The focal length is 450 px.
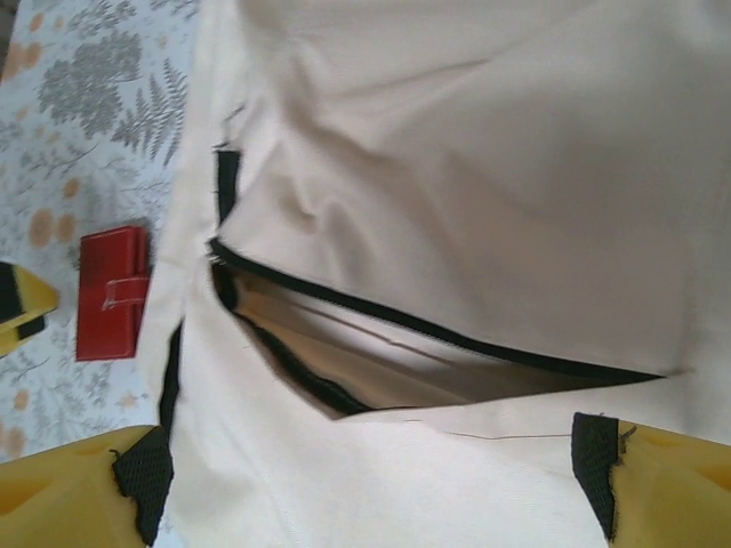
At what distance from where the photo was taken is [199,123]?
28.2cm

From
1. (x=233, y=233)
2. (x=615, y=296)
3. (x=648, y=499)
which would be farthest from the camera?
(x=233, y=233)

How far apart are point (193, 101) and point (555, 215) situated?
23.9 cm

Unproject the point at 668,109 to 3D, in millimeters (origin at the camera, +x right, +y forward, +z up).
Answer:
(101, 149, 56)

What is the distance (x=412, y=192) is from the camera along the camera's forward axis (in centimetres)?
15.4

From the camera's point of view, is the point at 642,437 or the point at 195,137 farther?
the point at 195,137

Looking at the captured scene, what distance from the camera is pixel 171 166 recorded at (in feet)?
1.189

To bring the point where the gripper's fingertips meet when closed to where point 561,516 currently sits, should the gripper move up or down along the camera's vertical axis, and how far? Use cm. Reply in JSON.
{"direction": "down", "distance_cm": 6.4}

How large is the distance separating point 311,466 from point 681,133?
0.212m

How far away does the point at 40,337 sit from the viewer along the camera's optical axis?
0.410m

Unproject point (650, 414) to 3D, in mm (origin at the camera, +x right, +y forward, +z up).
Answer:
(91, 143, -46)

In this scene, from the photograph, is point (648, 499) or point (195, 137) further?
point (195, 137)

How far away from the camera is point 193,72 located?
28.3cm

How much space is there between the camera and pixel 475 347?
15.3cm

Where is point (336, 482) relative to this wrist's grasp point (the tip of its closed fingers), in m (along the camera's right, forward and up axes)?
(-0.017, 0.128, -0.068)

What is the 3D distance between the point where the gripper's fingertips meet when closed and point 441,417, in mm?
76

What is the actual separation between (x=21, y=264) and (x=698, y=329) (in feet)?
1.779

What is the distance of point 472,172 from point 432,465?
0.441ft

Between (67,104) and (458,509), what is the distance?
1.633 feet

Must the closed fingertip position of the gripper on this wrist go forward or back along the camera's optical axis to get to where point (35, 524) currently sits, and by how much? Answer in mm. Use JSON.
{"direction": "back", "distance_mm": 35}

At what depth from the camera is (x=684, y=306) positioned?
0.143 meters

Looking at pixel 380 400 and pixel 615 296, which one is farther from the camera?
pixel 380 400

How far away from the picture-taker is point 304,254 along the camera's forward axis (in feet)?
0.504

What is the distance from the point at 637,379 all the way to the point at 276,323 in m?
0.159

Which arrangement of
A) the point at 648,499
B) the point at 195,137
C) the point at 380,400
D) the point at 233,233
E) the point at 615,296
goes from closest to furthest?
the point at 648,499 → the point at 615,296 → the point at 233,233 → the point at 380,400 → the point at 195,137

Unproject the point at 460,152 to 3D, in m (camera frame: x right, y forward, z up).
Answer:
(0.032, 0.157, 0.043)

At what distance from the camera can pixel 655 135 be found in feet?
0.495
